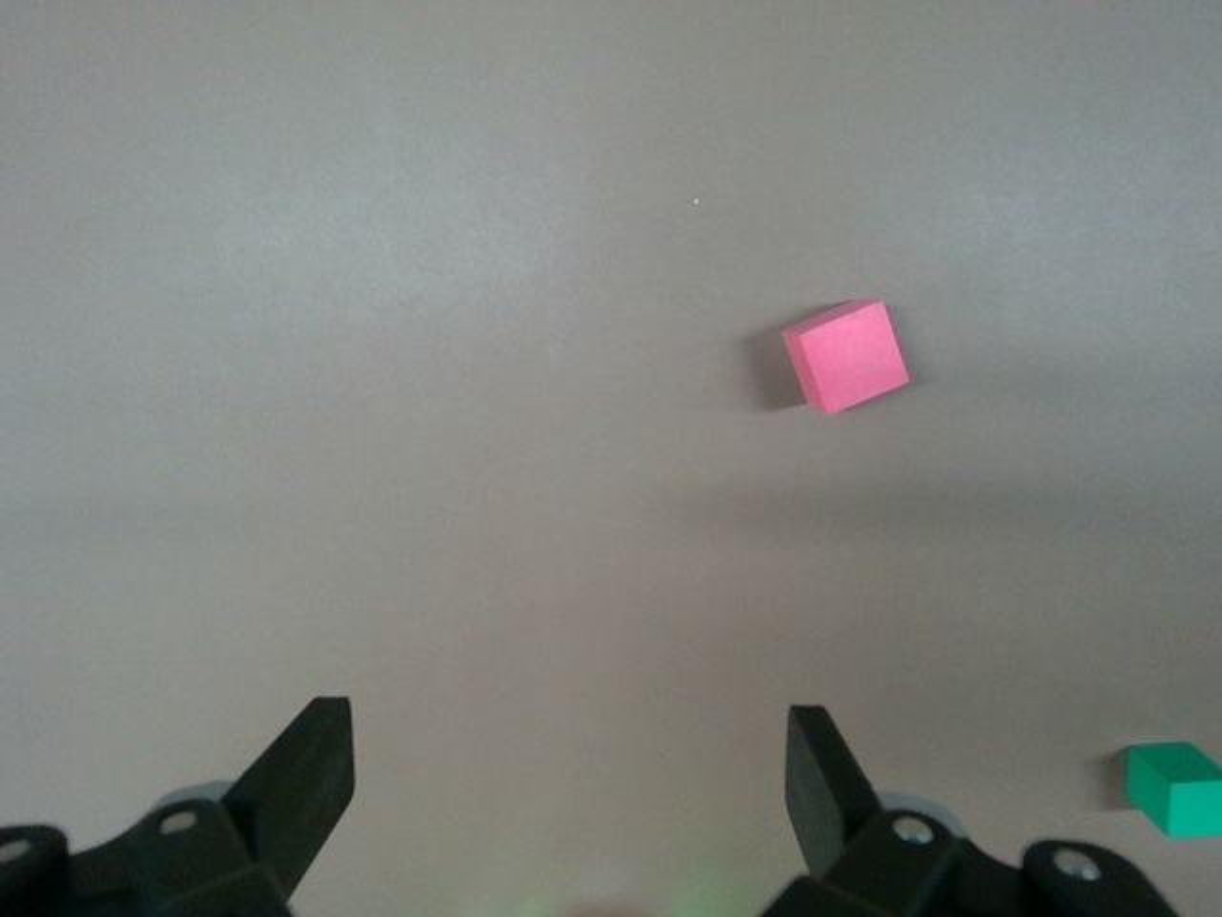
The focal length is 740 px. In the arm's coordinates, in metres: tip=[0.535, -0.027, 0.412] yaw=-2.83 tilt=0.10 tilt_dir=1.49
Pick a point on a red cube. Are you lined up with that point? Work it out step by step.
Red cube: at (844, 356)
Where the gripper would land: (624, 450)
Gap right in the picture ~ 0.150 m
Gap up in the picture ~ 0.072 m
Picture right, in the arm's axes = (cos(yaw), sin(yaw)) = (cos(-2.83), sin(-2.83)) = (-0.952, -0.307)
Picture up, in the arm's axes = (-sin(yaw), cos(yaw)) = (0.307, -0.952)
Move = gap right * picture right + gap up * picture up = 0.150 * (-0.952, -0.307) + 0.072 * (0.307, -0.952) = (-0.121, -0.115) m
New position = tip + move = (0.535, -0.027) + (-0.121, -0.115) = (0.414, -0.142) m
Distance to move = sqrt((-0.121)**2 + (-0.115)**2) = 0.167 m
Lined up (within 0.02 m)? 0.167 >= 0.02, so no
